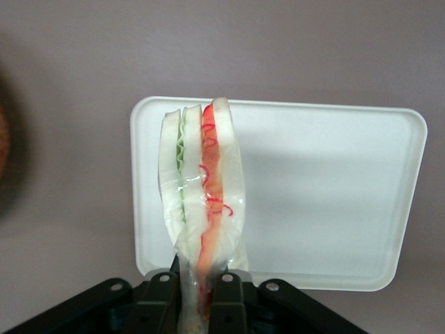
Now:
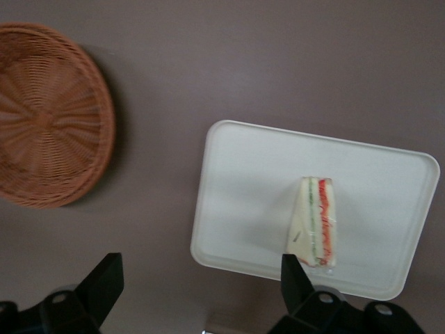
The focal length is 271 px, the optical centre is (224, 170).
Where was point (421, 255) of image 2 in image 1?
[413, 231]
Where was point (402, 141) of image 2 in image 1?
[378, 96]
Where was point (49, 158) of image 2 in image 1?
out of view
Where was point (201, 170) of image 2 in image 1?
[132, 165]
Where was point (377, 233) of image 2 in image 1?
[360, 214]
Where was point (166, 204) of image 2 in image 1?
[97, 214]
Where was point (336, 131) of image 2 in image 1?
[295, 94]
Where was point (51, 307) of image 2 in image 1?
on the gripper
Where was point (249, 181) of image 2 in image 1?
hidden
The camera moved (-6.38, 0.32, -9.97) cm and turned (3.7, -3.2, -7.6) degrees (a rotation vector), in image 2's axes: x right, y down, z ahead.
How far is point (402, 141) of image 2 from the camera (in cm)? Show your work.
Match in image 1: (378, 96)
Lens distortion: small
With the camera's turn undone = (378, 96) rotated by (-3.7, 3.2, 7.6) degrees = (404, 135)
Shift in y = 135 - 141 = -6 px, too small to triangulate
Depth by eye ≈ 43.2 cm
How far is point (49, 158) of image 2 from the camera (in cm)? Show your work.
Match in image 1: out of view, so can't triangulate
Depth by eye ≈ 48.1 cm
